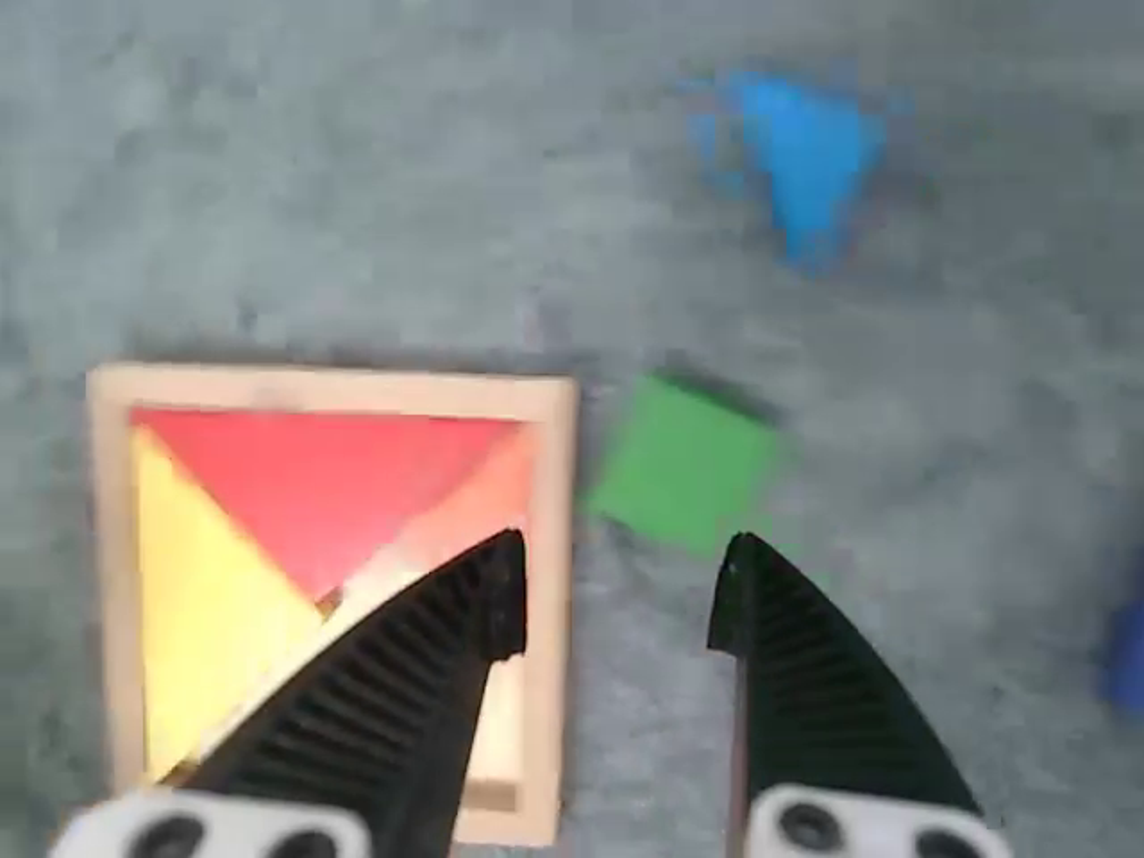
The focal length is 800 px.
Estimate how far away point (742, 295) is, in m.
0.188
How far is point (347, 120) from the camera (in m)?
0.187
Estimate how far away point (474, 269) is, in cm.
19.3
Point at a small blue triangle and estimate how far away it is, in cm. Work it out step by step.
Location: (808, 138)
Endpoints: (765, 172), (886, 133)
Span in the image = sqrt((886 - 765)^2 + (172 - 133)^2) = 127 px
True span: about 2.7 cm
Distance from the camera = focal length * true span / span in the image = 800 * 2.7 / 127 = 17.0 cm
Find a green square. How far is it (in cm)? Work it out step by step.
Location: (689, 463)
Endpoints: (615, 440), (753, 500)
Span in the image = sqrt((753 - 615)^2 + (500 - 440)^2) = 150 px
True span: about 3.5 cm
Distance from the camera = focal length * true span / span in the image = 800 * 3.5 / 150 = 18.7 cm
